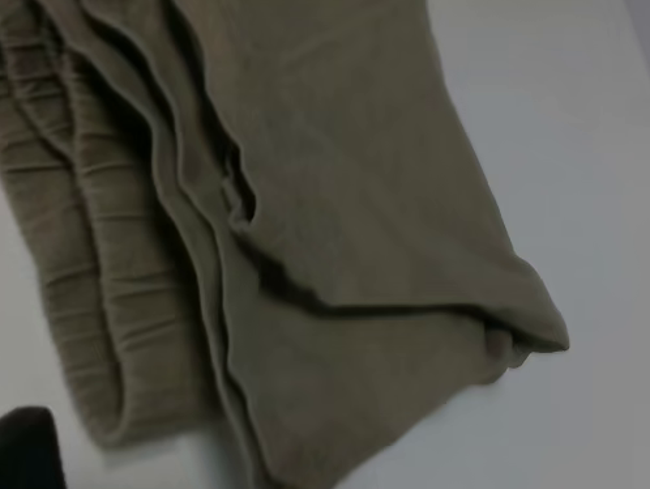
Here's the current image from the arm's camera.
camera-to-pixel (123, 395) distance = 10.2 in
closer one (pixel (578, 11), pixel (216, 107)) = pixel (216, 107)
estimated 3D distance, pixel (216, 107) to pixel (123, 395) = 4.0 in
